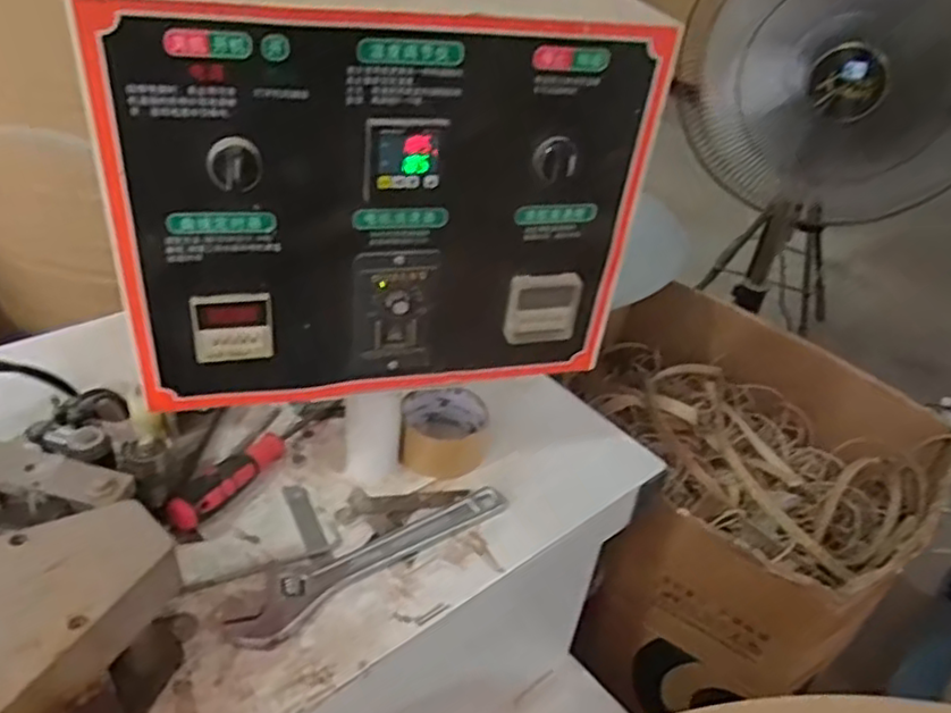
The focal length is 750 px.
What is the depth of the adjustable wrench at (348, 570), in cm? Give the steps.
Edges: (230, 642), (491, 488)
True size across the line of sight ≈ 24.5 cm
Apparent size = √((491 - 230)² + (642 - 488)²) = 303 px
Distance from the camera = focal length · true size / apparent size = 750 · 24.5 / 303 = 60.6 cm
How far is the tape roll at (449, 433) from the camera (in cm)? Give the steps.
Edges: (445, 388), (445, 479)
True size across the line of sight ≈ 8.7 cm
Apparent size = 479 - 388 = 91 px
Distance from the camera = focal length · true size / apparent size = 750 · 8.7 / 91 = 71.7 cm
